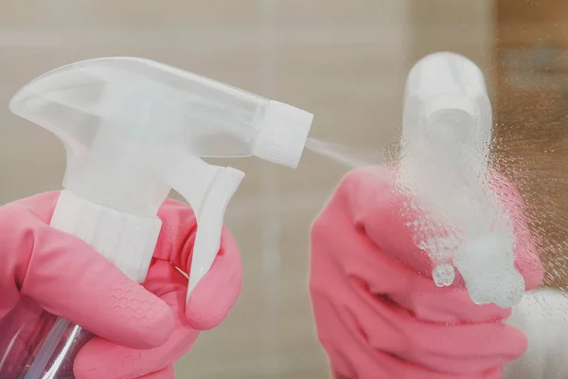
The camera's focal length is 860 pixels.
distance from the white plastic cap seen at (282, 135) to the surface at (483, 141) ... 0.075 m
distance the surface at (93, 144) to the spray nozzle seen at (157, 137) ... 0.023 m
the white plastic cap seen at (282, 135) depth from viewpoint ... 0.304 m
